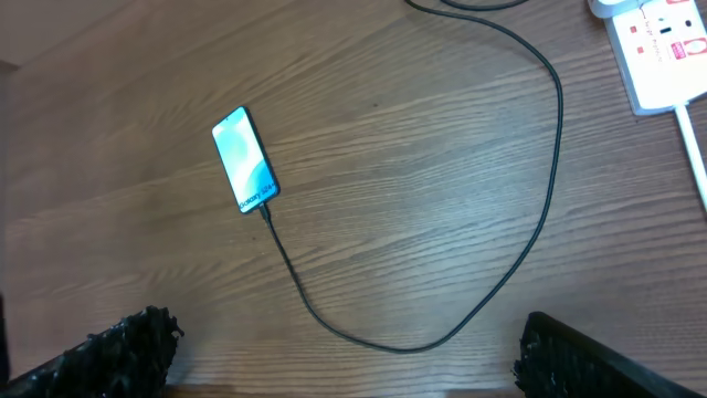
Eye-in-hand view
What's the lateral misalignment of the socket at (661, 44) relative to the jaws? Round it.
0.29 m to the right
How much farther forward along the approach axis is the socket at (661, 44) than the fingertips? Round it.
0.30 m
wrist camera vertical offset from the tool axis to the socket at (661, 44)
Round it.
0.06 m up
